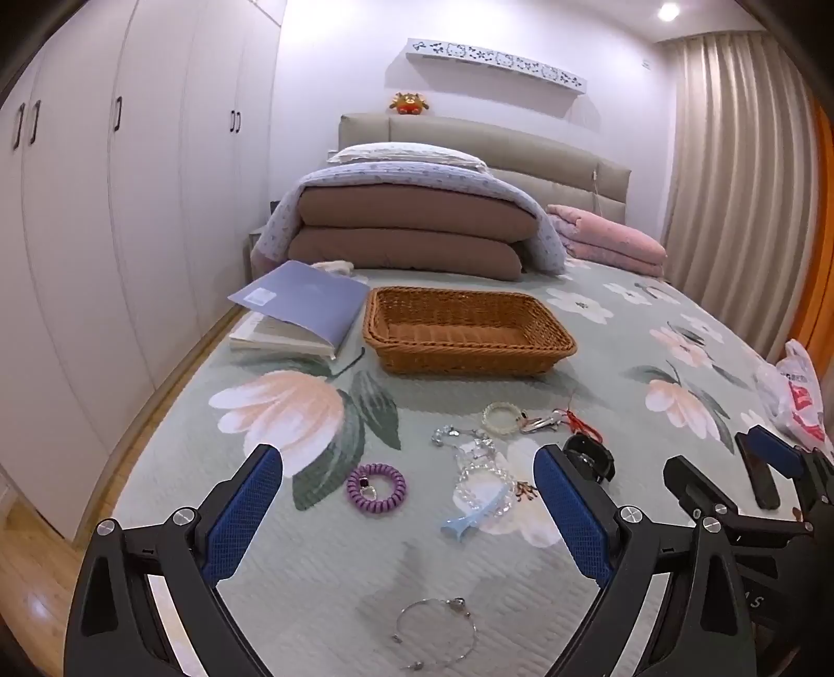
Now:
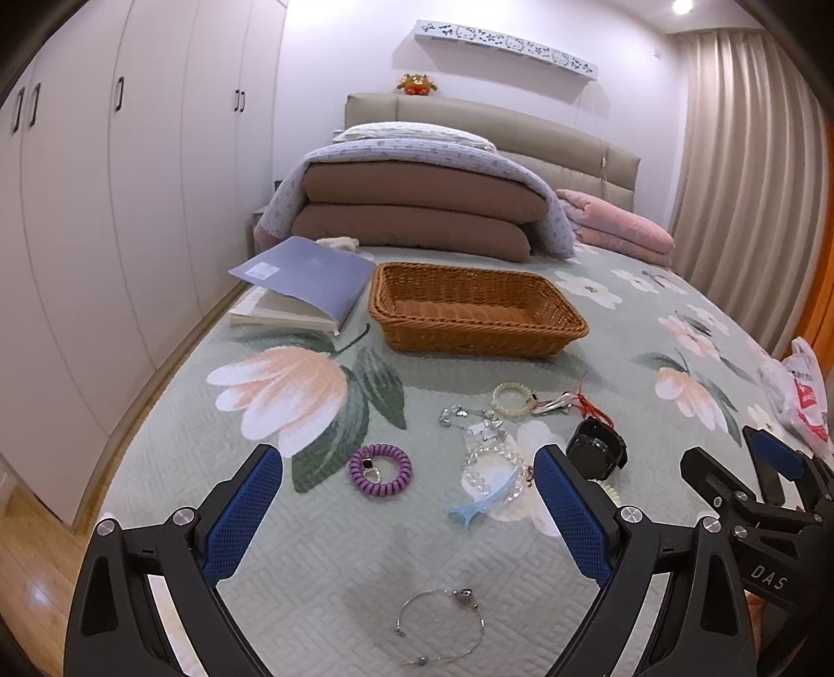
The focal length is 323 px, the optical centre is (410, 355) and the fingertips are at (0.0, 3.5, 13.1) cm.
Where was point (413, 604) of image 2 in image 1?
[409, 612]
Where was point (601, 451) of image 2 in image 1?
[588, 466]
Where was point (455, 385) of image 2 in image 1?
[447, 405]
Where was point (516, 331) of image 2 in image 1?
[505, 353]
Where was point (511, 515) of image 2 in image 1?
[502, 529]
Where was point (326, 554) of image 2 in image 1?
[327, 567]
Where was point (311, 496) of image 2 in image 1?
[312, 513]
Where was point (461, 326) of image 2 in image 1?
[452, 349]
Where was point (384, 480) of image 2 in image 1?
[380, 498]
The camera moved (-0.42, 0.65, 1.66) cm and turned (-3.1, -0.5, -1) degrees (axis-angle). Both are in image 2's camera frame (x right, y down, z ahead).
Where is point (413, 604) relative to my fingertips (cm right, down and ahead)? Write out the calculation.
In image 1: (409, 612)
Lens distortion: too large to triangulate
Depth ≈ 17.1 cm
Right of the camera ≈ 0.2 cm
Down from the camera ≈ 16.9 cm
Offset = (right, down, depth) - fingertips = (0.2, 16.9, 17.1) - (0.0, 3.5, 13.1) = (0.2, 13.4, 4.0) cm
Would the fingertips close on that exact spot? no
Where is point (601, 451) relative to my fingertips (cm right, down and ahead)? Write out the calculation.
In image 1: (588, 466)
Lens distortion: too large to triangulate
Depth ≈ 25.1 cm
Right of the camera ≈ 17.7 cm
Down from the camera ≈ 8.9 cm
Offset = (right, down, depth) - fingertips = (17.7, 8.9, 25.1) - (0.0, 3.5, 13.1) = (17.7, 5.4, 12.0) cm
Would the fingertips close on that exact spot? no
